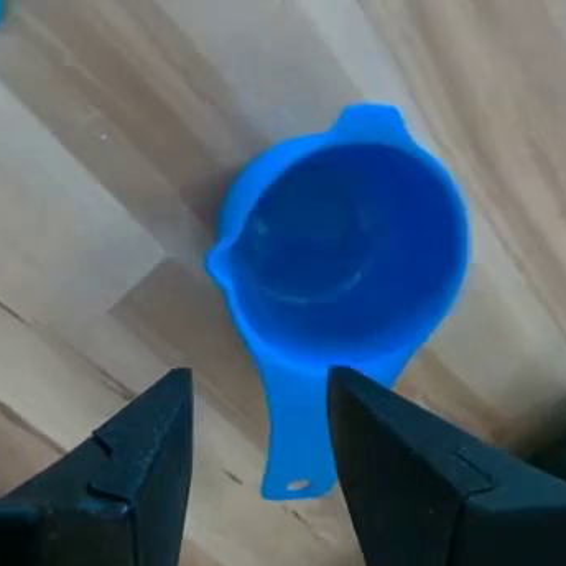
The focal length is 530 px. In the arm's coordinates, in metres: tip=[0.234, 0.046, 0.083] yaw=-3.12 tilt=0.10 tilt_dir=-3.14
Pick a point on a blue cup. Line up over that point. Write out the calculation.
Blue cup: pixel (339, 260)
Going straight down, the gripper lands at: (237, 302)
Offset right in the picture ≈ 0.047 m
Offset up in the picture ≈ -0.003 m
Picture right, in the arm's axes = (cos(yaw), sin(yaw)) = (cos(-3.12), sin(-3.12)) = (-1.000, -0.022)
Picture up, in the arm's axes = (-sin(yaw), cos(yaw)) = (0.022, -1.000)
Move = offset right × picture right + offset up × picture up = 0.047 × (-1.000, -0.022) + (-0.003) × (0.022, -1.000) = (-0.047, 0.002) m
Goal = tip + move = (0.234, 0.046) + (-0.047, 0.002) = (0.187, 0.048) m
Length of the move = √((-0.047)² + 0.002²) = 0.047 m
Lined up already (within 0.02 m)? 0.047 ≥ 0.02, so no
